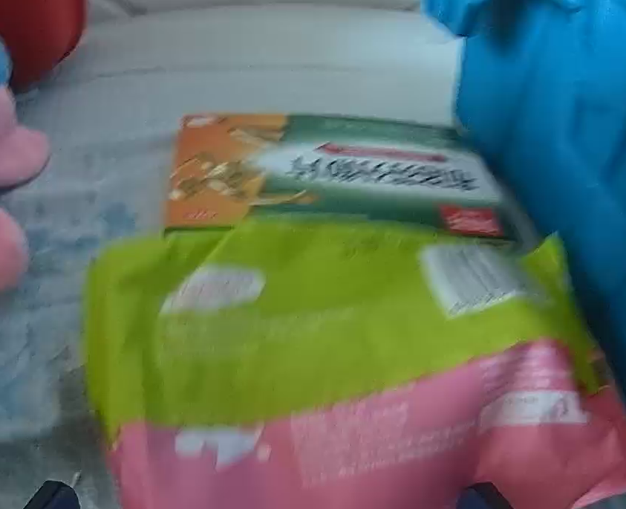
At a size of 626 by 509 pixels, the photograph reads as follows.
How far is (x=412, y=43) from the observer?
37.2 centimetres

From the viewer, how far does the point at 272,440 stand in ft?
0.330

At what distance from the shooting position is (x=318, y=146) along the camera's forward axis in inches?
8.40

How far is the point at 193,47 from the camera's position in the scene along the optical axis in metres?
0.318

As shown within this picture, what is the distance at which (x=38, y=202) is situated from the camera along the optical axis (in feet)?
0.610

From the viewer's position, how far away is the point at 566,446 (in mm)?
99

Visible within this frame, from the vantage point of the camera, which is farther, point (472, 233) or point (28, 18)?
point (28, 18)

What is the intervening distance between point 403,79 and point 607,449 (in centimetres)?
27.1

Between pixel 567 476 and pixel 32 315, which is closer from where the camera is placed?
pixel 567 476

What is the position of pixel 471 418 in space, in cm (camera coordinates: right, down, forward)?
(4.1, 3.9, 10.5)

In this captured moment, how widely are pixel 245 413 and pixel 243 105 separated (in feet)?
0.637

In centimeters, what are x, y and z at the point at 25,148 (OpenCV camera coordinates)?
(-14.4, -6.2, 19.8)

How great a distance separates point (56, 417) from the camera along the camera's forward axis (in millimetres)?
120

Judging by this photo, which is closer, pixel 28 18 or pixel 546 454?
pixel 546 454

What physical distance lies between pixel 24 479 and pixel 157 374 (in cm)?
5.8

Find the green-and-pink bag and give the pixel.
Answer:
[337, 365]

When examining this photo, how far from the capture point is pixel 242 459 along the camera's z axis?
3.84 inches

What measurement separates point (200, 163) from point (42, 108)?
14.5 cm
